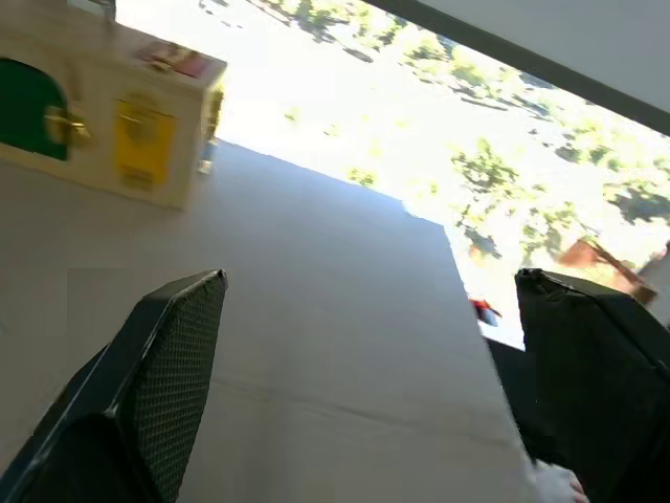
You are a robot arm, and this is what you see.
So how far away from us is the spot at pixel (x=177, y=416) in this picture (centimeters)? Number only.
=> 7.2
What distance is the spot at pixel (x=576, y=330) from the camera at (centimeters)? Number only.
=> 7.6
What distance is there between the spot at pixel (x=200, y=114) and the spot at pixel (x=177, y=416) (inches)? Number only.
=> 13.7
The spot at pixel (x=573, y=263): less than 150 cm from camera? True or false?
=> true
